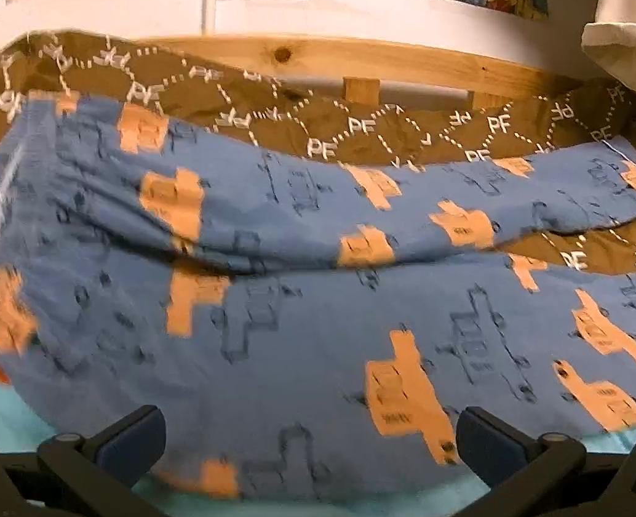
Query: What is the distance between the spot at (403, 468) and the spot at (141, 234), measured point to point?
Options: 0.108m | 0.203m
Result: 0.203m
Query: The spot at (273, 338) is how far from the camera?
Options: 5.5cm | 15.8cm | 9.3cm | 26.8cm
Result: 26.8cm
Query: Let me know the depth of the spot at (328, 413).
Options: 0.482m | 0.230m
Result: 0.230m
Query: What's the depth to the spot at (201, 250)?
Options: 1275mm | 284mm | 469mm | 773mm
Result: 284mm
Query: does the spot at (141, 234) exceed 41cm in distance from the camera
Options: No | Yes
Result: No
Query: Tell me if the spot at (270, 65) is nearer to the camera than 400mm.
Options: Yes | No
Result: No
